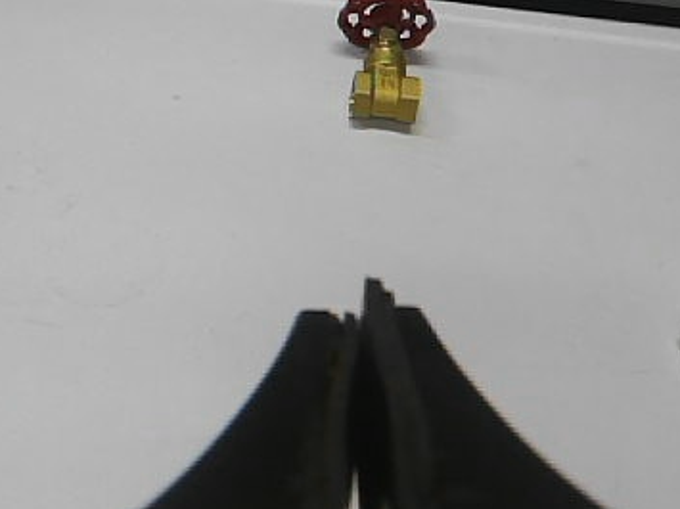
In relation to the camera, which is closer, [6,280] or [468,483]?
[468,483]

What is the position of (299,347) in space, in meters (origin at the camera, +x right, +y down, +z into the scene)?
(-0.005, 0.011, 0.114)

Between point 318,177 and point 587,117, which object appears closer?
point 318,177

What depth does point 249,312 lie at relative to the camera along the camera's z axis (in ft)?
1.310

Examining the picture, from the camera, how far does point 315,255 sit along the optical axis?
1.390ft

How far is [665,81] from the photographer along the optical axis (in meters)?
0.539

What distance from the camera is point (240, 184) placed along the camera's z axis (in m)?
0.446

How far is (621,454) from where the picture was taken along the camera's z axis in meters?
0.377

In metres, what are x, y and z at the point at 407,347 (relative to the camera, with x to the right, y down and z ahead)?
(0.008, 0.011, 0.112)

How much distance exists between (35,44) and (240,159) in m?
0.135

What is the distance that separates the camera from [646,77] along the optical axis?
539mm

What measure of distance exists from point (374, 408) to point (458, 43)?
458 mm

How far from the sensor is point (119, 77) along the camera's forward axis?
484mm

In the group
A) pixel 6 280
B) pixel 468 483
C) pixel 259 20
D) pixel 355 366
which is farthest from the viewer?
pixel 259 20

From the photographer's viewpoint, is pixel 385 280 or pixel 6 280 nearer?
pixel 6 280

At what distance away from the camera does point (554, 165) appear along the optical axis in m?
0.481

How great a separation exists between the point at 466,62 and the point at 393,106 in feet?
0.265

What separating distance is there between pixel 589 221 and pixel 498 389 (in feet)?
0.373

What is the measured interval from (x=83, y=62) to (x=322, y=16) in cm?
14.0

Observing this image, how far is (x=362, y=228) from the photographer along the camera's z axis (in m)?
0.437

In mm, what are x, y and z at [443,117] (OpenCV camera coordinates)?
(55, -73, 496)

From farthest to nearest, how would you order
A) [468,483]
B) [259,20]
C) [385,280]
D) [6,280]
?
[259,20]
[385,280]
[6,280]
[468,483]
